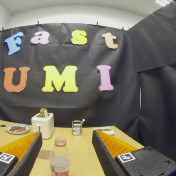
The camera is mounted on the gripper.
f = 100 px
Query: Let me know the depth of the small metal rack at column 77, row 128.
Result: Estimated at 0.696 m.
Query: Not the pixel distance, the real one: how far is the white toaster at column 43, row 125 from the bottle at column 59, row 160?
Result: Straight line: 0.406 m.
Query: Determine whether the plate at column 17, row 128 is positioned at a distance of less than 0.3 m from the camera. (yes/no)
Result: no
